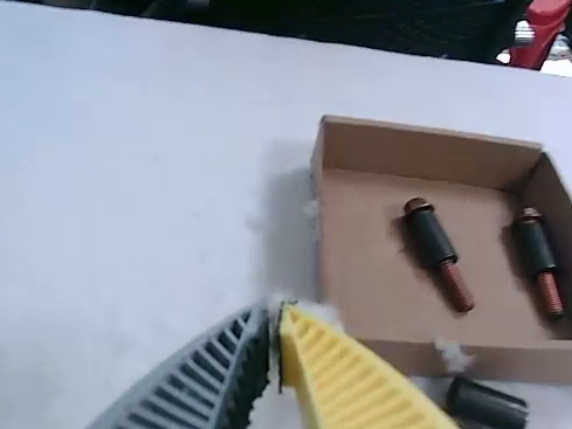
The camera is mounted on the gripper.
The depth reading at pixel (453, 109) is 0.44 m.
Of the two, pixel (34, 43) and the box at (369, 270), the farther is pixel (34, 43).
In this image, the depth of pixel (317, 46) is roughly 0.48 m.
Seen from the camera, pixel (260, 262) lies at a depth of 0.30 m.
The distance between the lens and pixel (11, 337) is 0.25 m.
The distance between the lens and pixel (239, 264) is 0.30 m.
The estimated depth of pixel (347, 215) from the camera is 0.33 m.
